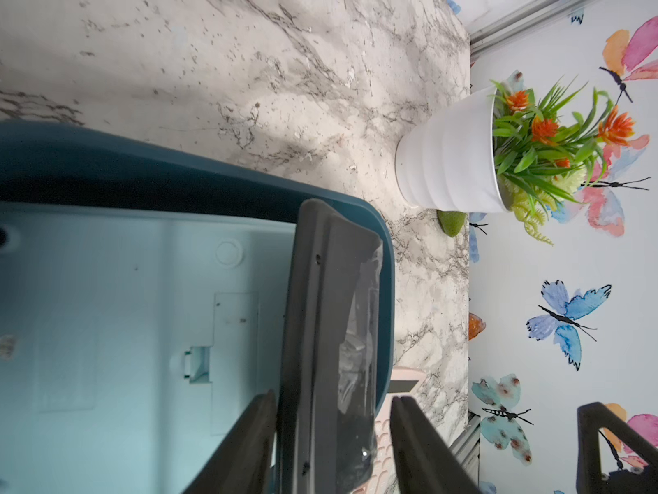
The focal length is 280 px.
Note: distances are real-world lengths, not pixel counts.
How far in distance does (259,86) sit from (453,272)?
1.374 ft

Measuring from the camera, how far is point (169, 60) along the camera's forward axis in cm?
17.2

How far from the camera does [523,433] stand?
1.755 feet

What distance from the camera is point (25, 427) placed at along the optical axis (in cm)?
10.6

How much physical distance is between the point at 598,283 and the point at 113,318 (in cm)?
63.7

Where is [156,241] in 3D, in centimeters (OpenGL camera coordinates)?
(-7.2, 0.2, -11.6)

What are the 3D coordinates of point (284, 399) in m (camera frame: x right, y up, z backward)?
(-0.014, -0.046, -0.088)

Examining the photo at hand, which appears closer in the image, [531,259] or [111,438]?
[111,438]

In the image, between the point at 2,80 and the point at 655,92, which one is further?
the point at 655,92

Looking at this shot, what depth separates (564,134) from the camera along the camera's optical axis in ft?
0.804

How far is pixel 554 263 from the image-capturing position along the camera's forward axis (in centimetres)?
49.4

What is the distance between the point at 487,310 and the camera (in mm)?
575

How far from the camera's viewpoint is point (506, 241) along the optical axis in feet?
1.789

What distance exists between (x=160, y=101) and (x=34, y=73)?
52 millimetres

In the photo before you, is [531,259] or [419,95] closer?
[419,95]

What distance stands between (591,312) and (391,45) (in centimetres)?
51.2

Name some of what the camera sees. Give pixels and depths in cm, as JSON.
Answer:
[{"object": "pale blue calculator", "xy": [103, 321], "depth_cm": 11.1}]

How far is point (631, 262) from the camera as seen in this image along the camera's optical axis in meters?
0.427
